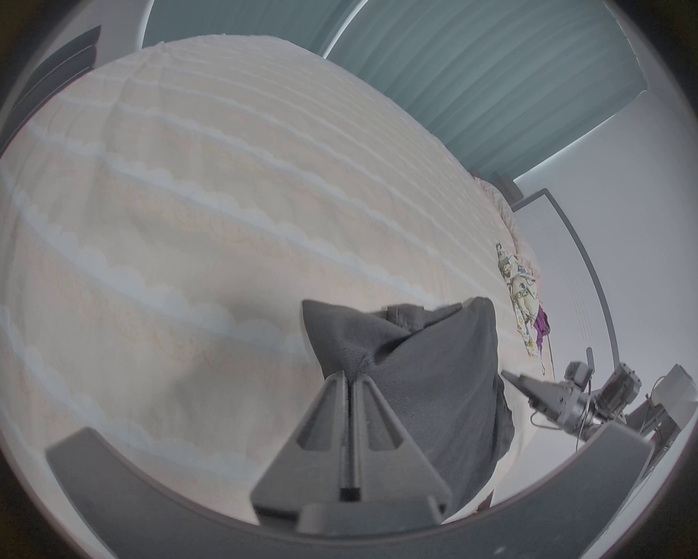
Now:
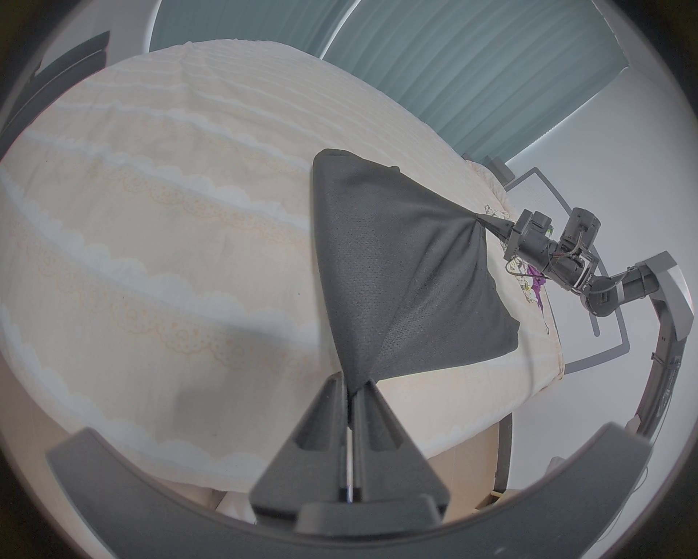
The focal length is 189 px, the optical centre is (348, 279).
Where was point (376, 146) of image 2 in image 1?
[388, 215]
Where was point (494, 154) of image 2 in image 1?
[502, 169]
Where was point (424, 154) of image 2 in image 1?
[441, 195]
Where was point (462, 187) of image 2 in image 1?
[477, 230]
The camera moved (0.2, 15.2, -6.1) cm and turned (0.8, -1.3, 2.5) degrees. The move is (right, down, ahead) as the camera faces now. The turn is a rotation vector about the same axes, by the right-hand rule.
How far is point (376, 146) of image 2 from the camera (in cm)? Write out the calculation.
Match in image 1: (388, 215)
Lens distortion: too large to triangulate
Depth by eye: about 28.2 cm
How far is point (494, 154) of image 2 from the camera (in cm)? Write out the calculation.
Match in image 1: (502, 169)
Lens distortion: too large to triangulate
Depth by eye: about 128.3 cm
